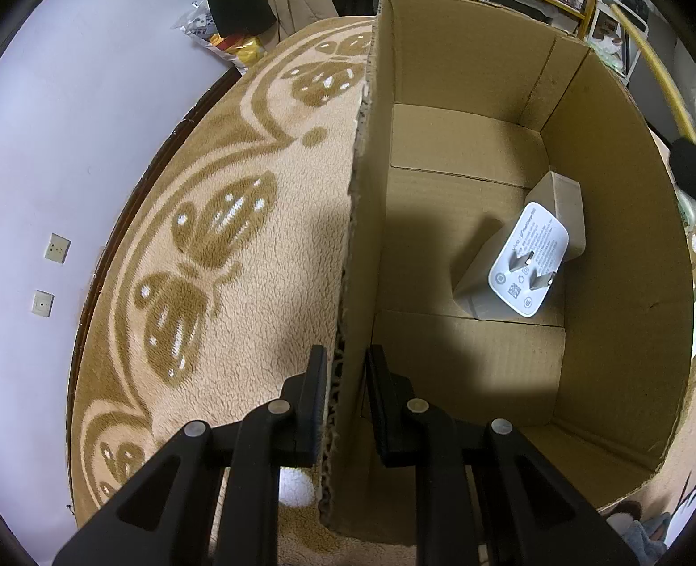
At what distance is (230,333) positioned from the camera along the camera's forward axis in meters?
0.185

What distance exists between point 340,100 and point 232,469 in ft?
0.922

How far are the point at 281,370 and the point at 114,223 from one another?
3.419 ft

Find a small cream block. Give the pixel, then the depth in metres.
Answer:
(563, 201), 0.118 metres

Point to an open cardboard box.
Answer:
[617,259]

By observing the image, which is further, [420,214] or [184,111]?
[184,111]

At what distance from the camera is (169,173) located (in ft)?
0.824

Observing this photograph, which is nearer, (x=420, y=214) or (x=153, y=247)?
(x=420, y=214)

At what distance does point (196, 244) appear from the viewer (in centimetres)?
21.3

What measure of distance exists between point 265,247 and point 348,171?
0.279 ft

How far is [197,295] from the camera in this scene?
199 mm

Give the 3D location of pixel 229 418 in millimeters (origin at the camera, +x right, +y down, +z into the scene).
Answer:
(-86, 98, 169)

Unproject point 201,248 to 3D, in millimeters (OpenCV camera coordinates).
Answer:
(-125, -30, 210)

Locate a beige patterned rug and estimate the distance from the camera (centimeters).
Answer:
(206, 242), 21.1 centimeters

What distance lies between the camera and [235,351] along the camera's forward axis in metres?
0.181

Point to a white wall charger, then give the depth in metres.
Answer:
(523, 259), 0.101 metres

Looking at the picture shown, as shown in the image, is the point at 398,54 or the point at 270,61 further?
the point at 270,61

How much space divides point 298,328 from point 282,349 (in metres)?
0.018

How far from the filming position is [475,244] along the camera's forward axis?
165mm

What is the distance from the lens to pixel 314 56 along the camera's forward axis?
26.4 centimetres

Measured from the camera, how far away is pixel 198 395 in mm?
178
